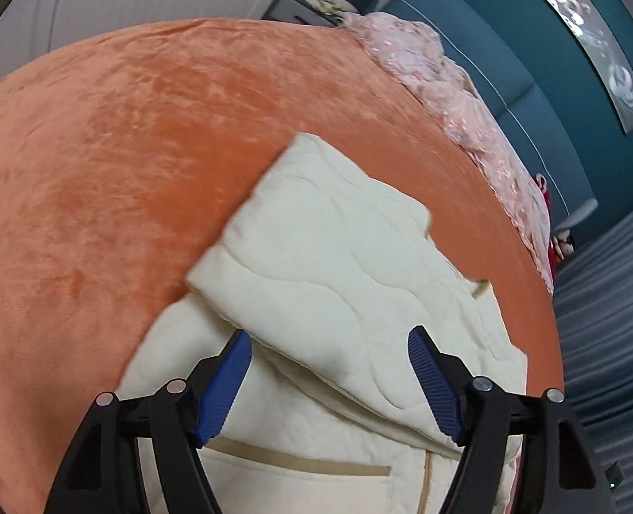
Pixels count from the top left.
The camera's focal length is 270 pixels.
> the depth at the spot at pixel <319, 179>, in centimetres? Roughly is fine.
Roughly 22 cm
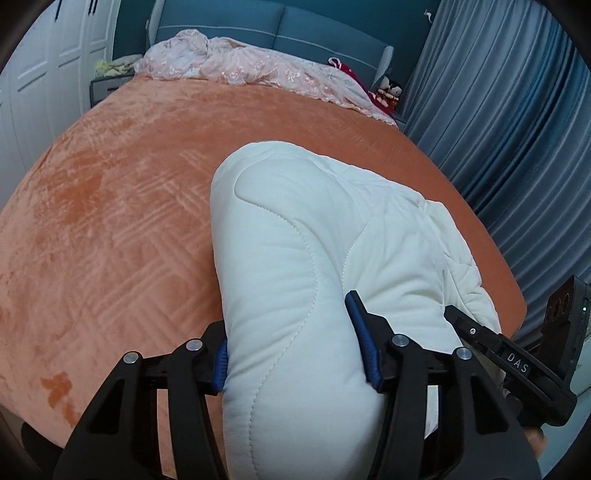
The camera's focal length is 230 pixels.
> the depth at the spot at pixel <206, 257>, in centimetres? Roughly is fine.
Roughly 33 cm
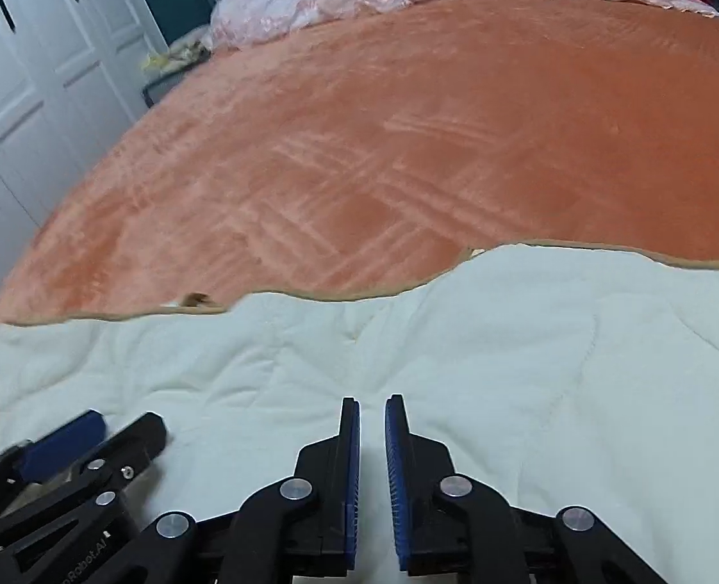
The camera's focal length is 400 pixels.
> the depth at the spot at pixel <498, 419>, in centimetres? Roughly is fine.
Roughly 11 cm
